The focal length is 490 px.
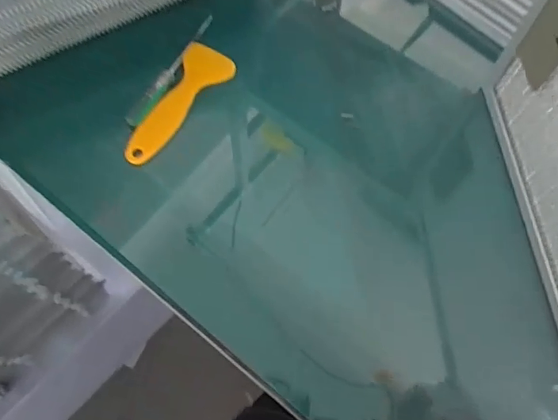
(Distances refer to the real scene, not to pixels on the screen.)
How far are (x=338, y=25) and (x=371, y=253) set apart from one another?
2.348 ft

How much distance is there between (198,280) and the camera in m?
1.473

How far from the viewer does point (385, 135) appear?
4.613 ft

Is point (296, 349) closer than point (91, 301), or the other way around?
point (91, 301)

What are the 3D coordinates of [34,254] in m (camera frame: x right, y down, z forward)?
(-0.283, 0.051, 0.563)

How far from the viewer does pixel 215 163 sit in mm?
1418

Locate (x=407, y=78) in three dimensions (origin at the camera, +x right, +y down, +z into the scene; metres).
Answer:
(0.346, -0.354, 1.315)

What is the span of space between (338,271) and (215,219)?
447 mm

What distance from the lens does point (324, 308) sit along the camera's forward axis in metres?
1.640

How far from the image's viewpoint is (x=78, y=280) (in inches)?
27.21

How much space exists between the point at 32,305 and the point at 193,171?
753mm

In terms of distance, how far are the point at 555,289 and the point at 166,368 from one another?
1094 mm

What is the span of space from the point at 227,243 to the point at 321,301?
1.259 feet

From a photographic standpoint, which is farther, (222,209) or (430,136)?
(222,209)

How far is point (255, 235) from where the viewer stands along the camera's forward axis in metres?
1.581

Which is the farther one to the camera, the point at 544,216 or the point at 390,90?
the point at 390,90

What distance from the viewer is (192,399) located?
1.333 m

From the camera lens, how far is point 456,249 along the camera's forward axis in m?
0.582

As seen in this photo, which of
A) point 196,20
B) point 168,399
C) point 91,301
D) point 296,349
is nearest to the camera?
point 91,301

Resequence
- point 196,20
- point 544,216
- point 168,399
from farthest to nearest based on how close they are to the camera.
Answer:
point 168,399
point 196,20
point 544,216

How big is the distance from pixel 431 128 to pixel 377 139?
6.06 inches

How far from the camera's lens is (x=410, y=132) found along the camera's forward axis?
137.7 centimetres

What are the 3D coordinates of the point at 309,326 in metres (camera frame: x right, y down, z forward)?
(0.103, 0.395, 1.659)
